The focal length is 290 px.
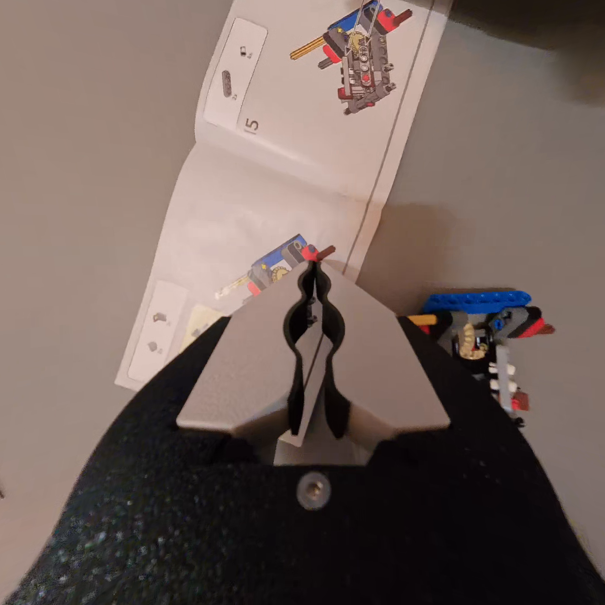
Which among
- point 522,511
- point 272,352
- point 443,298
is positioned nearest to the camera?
point 522,511

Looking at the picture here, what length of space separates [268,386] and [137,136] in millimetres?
152

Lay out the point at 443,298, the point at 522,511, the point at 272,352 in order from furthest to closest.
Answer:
the point at 443,298 → the point at 272,352 → the point at 522,511

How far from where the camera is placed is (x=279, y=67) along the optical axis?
0.472ft

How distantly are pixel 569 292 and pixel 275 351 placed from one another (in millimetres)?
172

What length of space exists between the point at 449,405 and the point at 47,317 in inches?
7.53

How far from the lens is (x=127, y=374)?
0.159m

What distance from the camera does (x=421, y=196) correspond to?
0.491 ft

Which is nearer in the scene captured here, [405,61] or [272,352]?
[272,352]

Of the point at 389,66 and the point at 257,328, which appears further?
the point at 389,66

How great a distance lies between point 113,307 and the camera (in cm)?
15.6

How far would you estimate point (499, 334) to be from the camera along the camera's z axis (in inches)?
5.51

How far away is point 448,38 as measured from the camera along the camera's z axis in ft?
0.470

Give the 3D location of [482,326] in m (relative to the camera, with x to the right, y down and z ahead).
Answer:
(0.100, 0.013, 0.153)

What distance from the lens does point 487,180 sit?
148mm

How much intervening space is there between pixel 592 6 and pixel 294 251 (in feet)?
0.675

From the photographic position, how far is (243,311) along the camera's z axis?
0.101 meters

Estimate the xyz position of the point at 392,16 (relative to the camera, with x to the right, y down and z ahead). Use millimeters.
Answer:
(47, -149, 142)

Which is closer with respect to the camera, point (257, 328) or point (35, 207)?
point (257, 328)

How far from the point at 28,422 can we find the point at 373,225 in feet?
0.694

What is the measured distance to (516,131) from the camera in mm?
146

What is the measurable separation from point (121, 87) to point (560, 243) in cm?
24.7

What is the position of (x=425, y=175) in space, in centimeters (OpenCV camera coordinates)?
(6.7, -6.9, 14.9)
